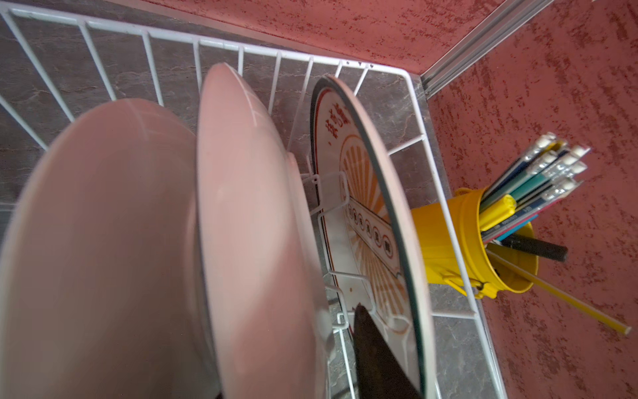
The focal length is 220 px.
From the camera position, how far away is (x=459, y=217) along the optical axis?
217 mm

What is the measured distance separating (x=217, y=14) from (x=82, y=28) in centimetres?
21.6

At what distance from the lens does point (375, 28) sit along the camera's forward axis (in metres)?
0.340

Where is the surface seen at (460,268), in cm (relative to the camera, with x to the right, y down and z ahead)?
(11.7, 5.6, 17.9)

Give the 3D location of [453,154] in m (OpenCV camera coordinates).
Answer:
(0.274, -0.073, 0.446)

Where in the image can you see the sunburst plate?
[363, 207]

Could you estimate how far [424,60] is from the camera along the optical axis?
0.426 m

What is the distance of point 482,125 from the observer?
0.396m

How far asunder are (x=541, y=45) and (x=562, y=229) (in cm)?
24.7

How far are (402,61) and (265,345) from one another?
1.594 ft

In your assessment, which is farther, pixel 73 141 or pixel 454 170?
pixel 454 170

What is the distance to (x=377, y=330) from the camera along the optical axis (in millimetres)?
76

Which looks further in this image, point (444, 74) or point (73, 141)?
point (444, 74)

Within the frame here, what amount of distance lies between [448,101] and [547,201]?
0.342m

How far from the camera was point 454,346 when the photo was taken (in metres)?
0.299

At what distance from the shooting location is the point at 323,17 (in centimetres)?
30.9

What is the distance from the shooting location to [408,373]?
0.075 meters

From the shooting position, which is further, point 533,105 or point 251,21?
point 533,105
